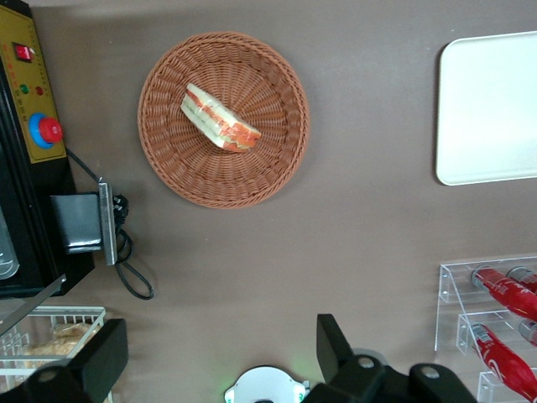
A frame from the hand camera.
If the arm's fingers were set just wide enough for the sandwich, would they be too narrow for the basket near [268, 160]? yes
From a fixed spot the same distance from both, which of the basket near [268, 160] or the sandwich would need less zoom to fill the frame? the basket
